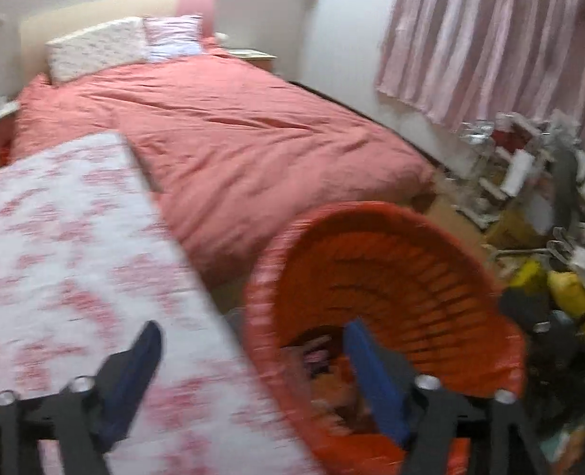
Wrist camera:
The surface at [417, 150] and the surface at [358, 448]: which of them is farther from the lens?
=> the surface at [417, 150]
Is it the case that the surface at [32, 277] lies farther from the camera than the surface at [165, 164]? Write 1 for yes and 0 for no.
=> 0
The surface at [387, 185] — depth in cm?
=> 91.2 cm
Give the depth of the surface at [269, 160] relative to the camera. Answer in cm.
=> 79.9 cm
